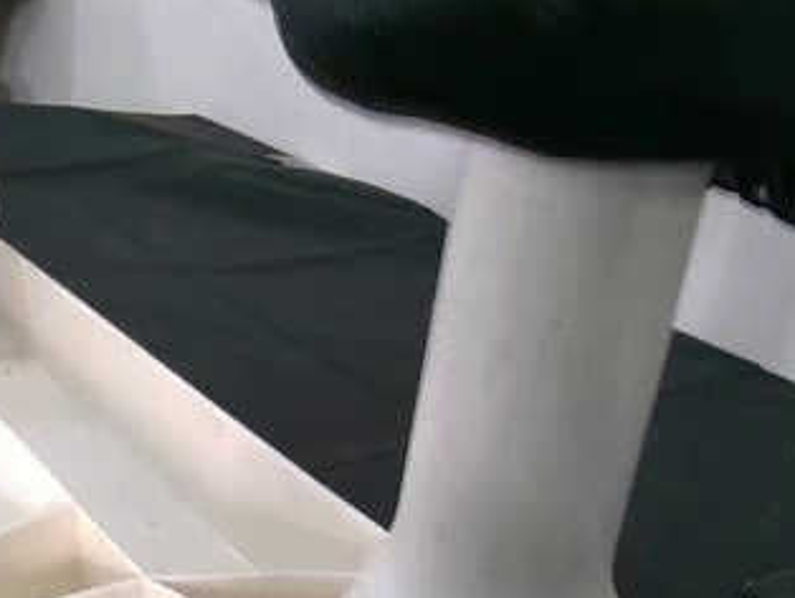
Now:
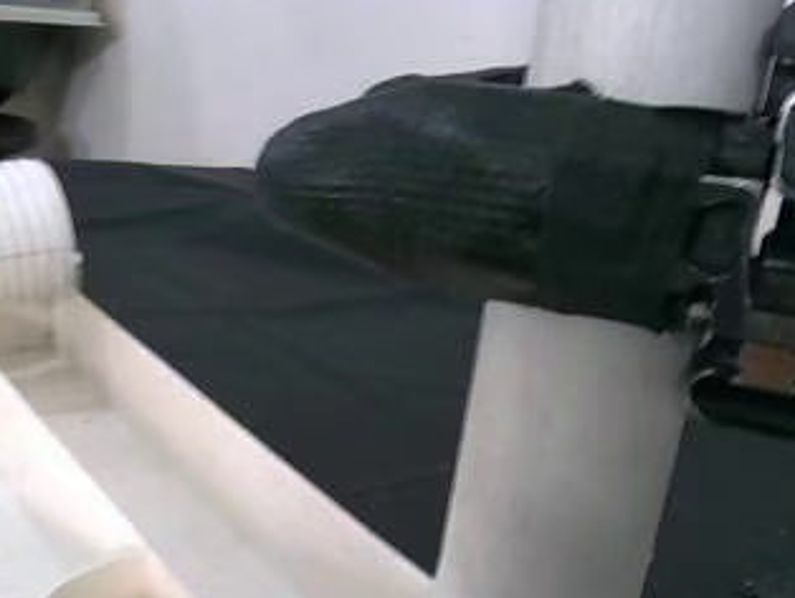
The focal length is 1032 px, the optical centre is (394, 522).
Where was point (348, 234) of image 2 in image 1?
moved
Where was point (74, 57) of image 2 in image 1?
out of view
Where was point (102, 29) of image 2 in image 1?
out of view
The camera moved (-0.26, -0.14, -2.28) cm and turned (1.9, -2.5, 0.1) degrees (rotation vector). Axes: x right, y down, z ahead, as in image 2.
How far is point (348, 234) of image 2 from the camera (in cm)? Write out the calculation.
In image 1: it moved, so can't triangulate
Estimated depth ≈ 14.4 cm
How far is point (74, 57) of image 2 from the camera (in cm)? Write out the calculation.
In image 1: out of view, so can't triangulate
Estimated depth ≈ 103.3 cm
